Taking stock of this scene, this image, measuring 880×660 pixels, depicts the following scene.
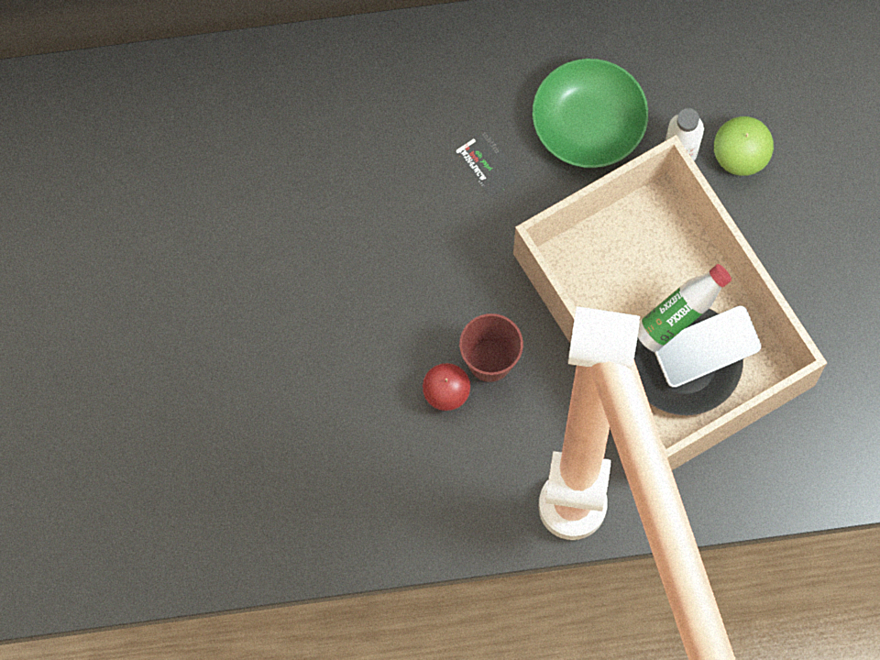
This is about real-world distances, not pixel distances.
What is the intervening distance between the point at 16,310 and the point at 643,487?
1.022m

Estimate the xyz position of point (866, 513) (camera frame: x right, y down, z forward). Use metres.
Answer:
(0.586, 0.252, 3.784)

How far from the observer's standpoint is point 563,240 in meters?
3.889

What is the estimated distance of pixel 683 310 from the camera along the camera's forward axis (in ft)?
12.220

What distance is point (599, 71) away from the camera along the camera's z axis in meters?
3.938

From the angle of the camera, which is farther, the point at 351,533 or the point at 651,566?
the point at 651,566

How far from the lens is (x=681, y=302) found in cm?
372.4

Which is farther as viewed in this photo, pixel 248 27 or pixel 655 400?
pixel 248 27

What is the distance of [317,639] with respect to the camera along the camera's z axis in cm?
457.5

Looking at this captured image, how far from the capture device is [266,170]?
154.35 inches

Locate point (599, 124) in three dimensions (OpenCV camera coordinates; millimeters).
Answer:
(227, -294, 3936)

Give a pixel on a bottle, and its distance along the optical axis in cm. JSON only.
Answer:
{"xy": [681, 308], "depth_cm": 372.5}

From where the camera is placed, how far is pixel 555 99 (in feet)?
12.924

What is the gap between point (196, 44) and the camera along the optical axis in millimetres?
3973

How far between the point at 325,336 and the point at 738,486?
609 mm

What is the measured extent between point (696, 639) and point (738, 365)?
0.596 meters

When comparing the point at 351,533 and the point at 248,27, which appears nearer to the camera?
the point at 351,533

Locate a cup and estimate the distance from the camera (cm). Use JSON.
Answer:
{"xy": [490, 346], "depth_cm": 384.5}

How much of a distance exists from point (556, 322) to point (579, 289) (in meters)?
0.058
